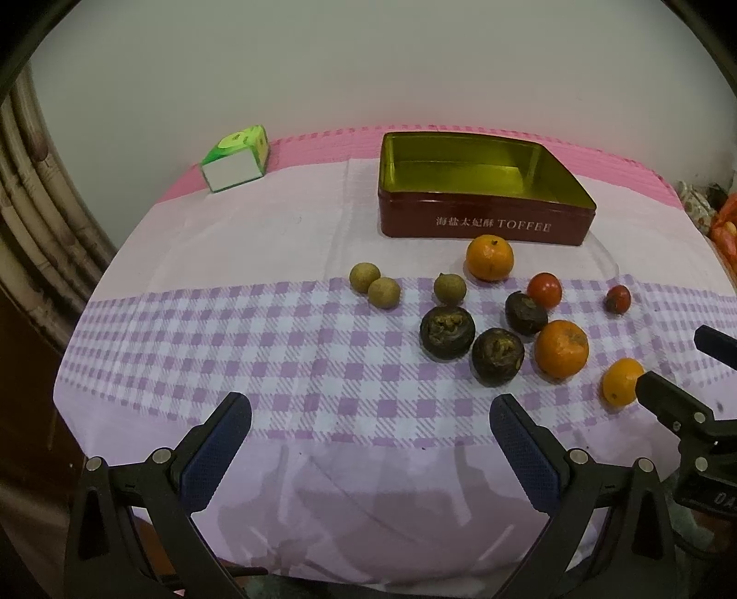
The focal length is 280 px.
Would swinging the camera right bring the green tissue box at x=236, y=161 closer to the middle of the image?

no

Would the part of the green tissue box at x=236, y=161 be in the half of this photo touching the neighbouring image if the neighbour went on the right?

no

